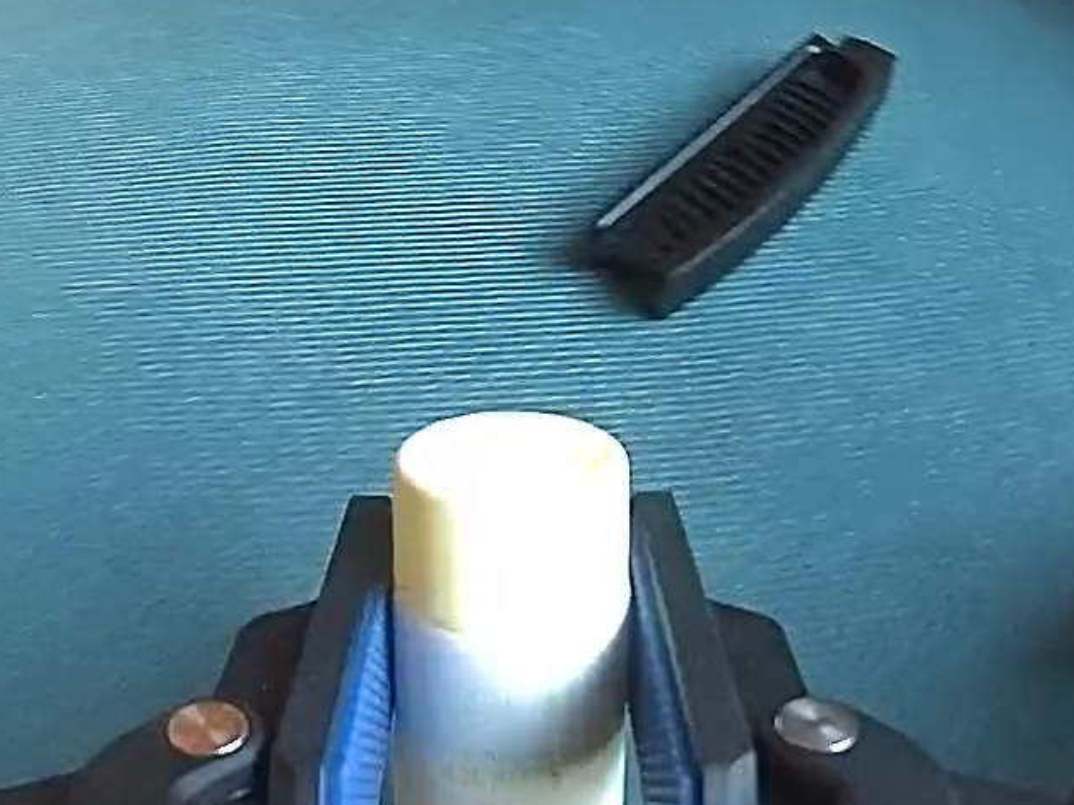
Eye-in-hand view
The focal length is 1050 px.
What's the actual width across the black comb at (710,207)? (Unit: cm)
3 cm.
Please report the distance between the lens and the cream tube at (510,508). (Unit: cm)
10 cm.
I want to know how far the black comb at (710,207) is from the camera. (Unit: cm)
23 cm.
